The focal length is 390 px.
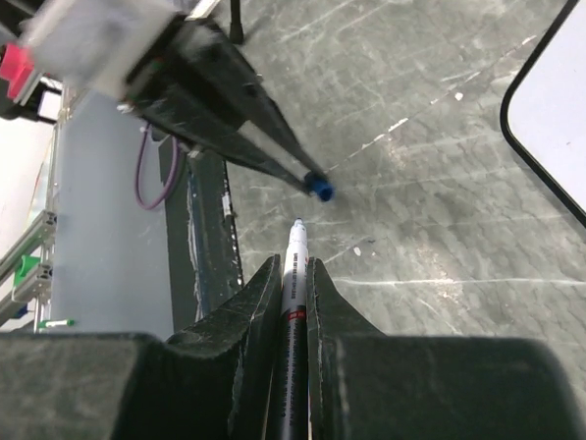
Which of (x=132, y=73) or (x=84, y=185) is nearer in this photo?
(x=132, y=73)

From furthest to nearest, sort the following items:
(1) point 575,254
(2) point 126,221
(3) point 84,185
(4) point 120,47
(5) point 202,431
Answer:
1. (3) point 84,185
2. (2) point 126,221
3. (1) point 575,254
4. (4) point 120,47
5. (5) point 202,431

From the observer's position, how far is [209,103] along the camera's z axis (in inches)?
9.07

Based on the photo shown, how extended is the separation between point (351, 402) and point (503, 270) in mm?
244

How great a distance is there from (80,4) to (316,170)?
0.157 meters

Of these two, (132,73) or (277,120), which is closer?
(132,73)

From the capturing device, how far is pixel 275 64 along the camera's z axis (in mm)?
447

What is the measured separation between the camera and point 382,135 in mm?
324

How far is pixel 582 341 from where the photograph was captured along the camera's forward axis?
20.3 centimetres

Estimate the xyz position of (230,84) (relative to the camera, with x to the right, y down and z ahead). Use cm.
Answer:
(-3.6, -7.7, 22.2)

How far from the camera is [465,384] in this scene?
1.25 inches

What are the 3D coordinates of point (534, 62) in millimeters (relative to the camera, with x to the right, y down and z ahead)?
(139, -91, 214)

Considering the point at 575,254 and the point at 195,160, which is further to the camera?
the point at 195,160

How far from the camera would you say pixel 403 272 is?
0.282m

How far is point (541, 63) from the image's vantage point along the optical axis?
0.210 meters

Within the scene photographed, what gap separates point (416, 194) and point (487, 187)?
0.051 meters

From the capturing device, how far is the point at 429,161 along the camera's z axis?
0.290 metres

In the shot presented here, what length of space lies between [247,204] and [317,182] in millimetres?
172

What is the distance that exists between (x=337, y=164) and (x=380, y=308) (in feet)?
0.442

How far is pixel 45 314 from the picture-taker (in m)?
0.728

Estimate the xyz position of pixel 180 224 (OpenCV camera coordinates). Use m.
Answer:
(-0.141, 0.005, 0.490)

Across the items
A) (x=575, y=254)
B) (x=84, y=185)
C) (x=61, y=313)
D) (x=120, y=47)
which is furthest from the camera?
(x=84, y=185)
